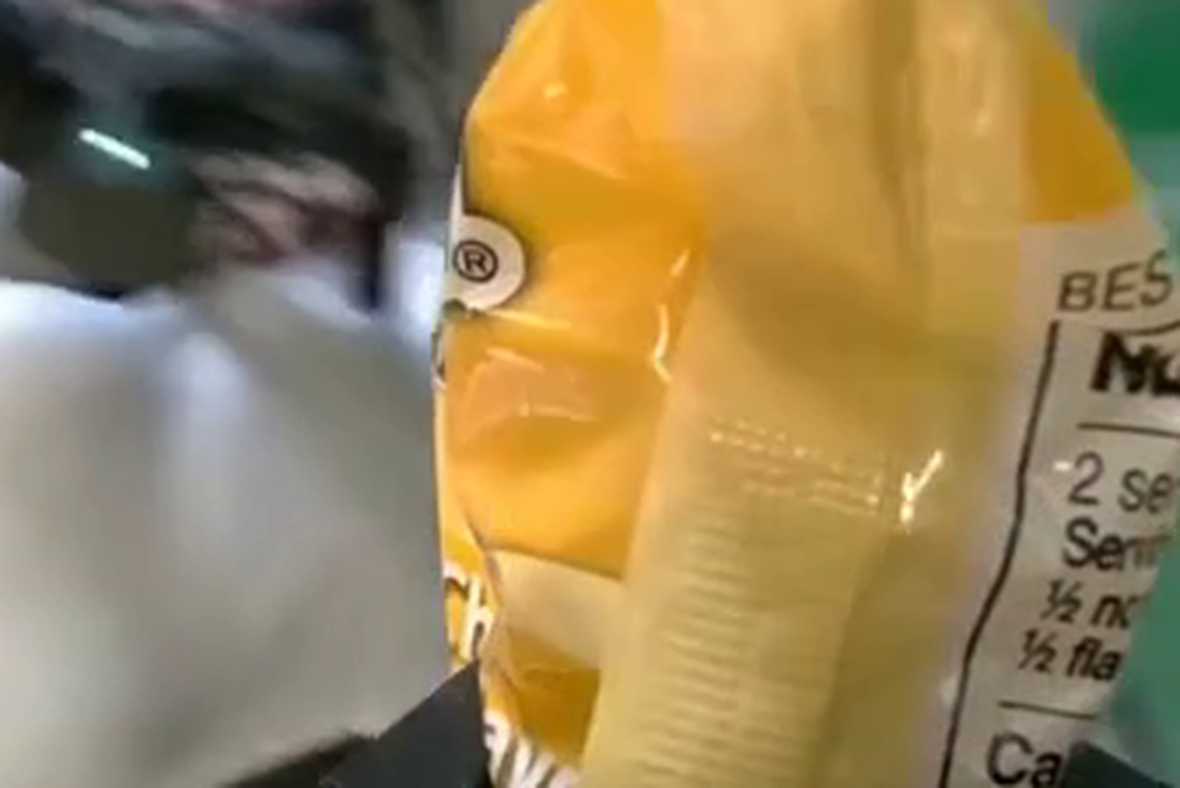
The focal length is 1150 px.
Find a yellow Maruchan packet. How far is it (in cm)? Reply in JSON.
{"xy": [824, 355], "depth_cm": 6.2}
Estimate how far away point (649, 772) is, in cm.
6.5
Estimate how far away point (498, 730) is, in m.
0.07
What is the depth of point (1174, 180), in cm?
36.7
